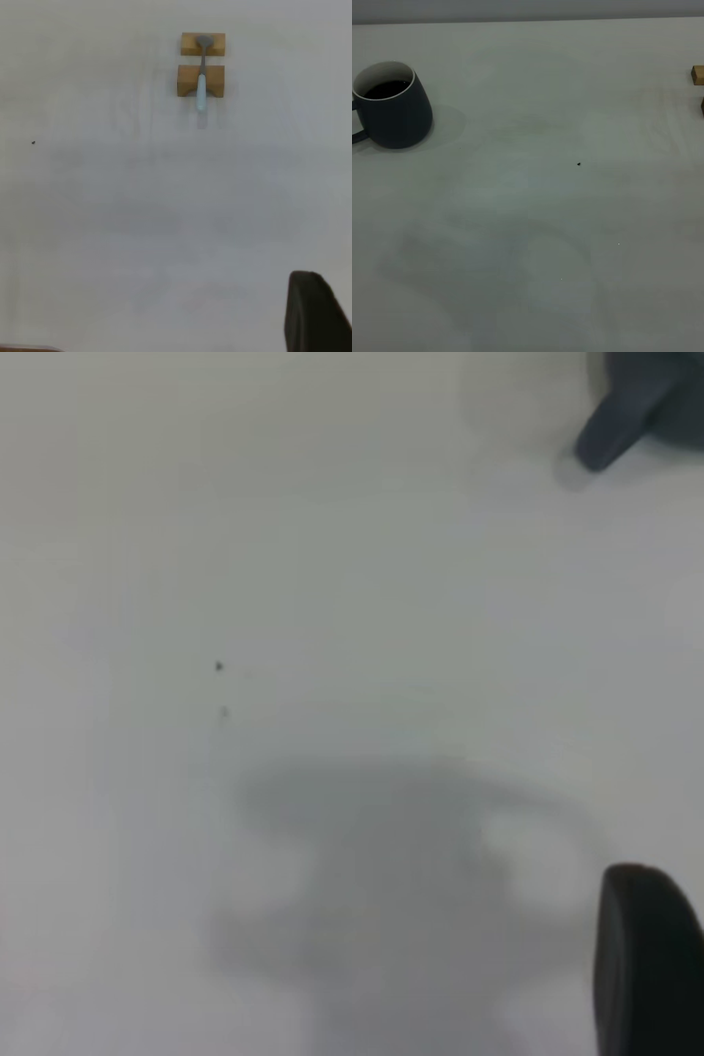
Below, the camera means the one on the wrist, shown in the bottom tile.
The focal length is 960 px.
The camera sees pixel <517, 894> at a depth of 41.2 cm.
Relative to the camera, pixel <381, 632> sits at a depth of 43.3 cm.
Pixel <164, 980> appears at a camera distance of 42.5 cm.
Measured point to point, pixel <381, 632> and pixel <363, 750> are 5.4 cm apart.
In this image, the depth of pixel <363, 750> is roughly 42.7 cm.
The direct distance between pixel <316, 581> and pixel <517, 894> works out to 16.5 cm.
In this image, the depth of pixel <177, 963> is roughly 42.5 cm.
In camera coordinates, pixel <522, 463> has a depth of 43.6 cm.
